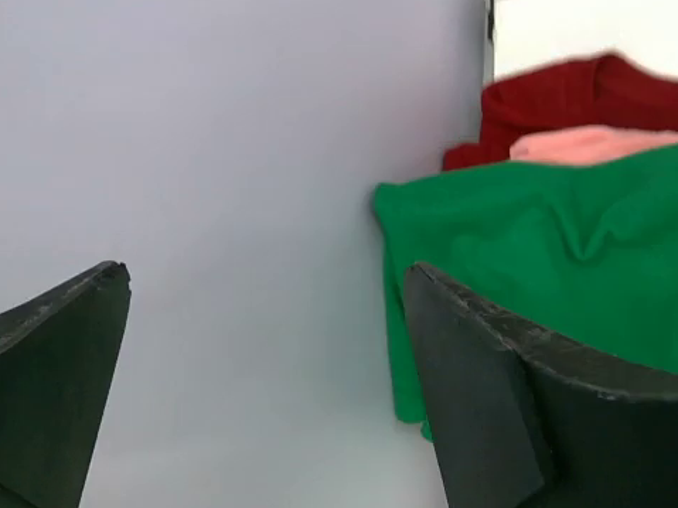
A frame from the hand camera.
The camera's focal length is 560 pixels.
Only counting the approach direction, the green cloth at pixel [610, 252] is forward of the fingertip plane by 9.5 centimeters.
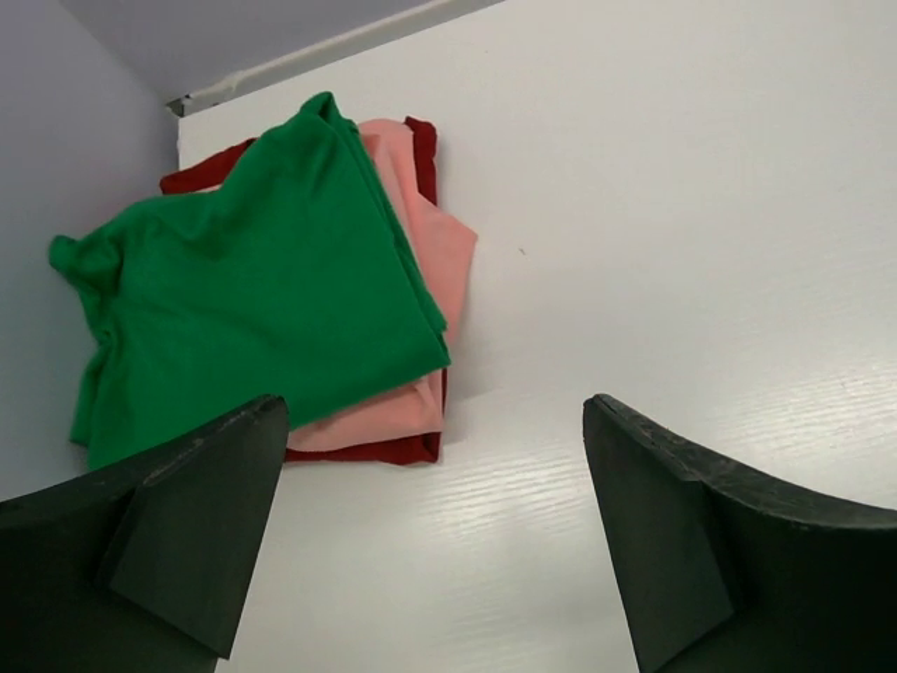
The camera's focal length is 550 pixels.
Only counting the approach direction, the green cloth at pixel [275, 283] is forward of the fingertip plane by 16.6 centimeters.
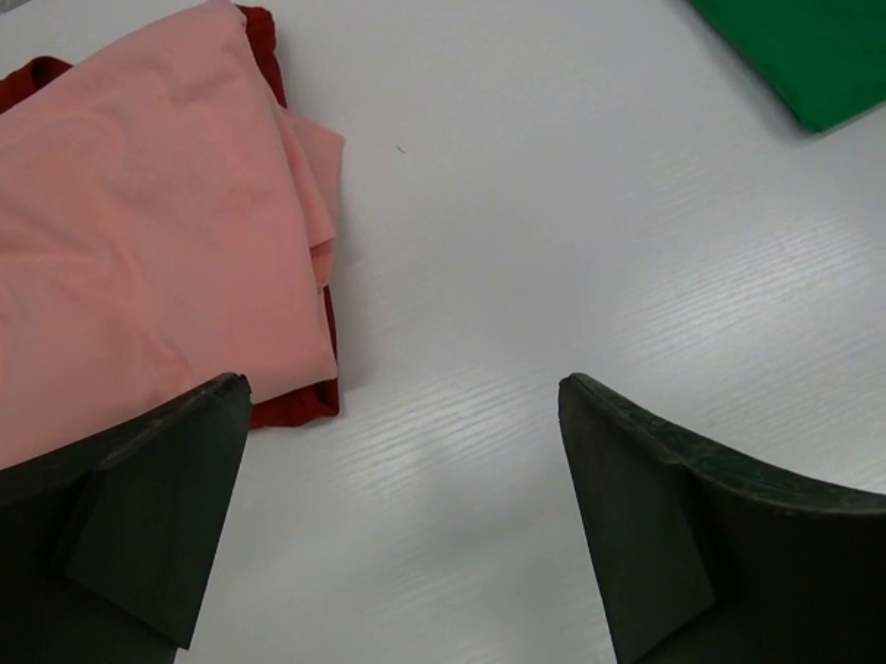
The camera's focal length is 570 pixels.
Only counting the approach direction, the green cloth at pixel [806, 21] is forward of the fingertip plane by 24.3 centimeters.
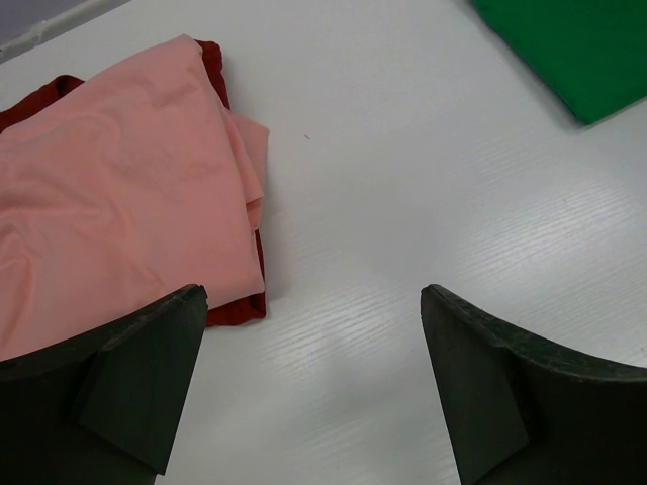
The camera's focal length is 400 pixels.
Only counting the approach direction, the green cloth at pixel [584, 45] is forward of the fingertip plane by 24.9 centimeters.
